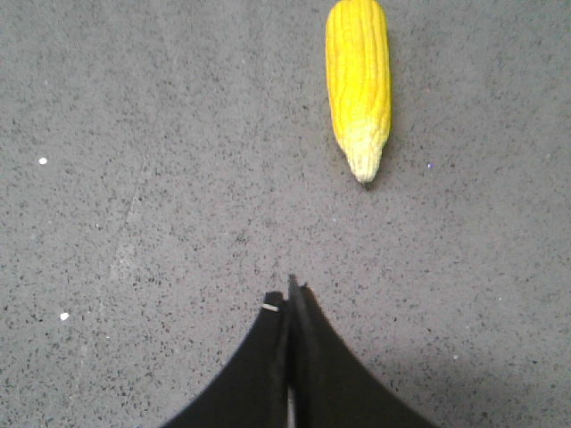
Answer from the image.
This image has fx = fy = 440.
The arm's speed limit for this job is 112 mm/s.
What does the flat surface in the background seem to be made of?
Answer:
Speckled stone or a stone-like laminate
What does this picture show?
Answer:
A yellow object that looks like an ear of corn lies on a grey speckled surface, with a dark gripper at the bottom edge.
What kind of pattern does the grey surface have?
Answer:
Dark and light speckles
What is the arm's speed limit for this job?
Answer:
The arm's speed limit is 112 mm/s.
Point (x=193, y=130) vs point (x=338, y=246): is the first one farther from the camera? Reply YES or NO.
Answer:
YES
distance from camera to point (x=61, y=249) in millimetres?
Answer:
304
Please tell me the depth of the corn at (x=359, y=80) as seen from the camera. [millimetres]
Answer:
324
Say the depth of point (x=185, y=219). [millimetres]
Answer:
314
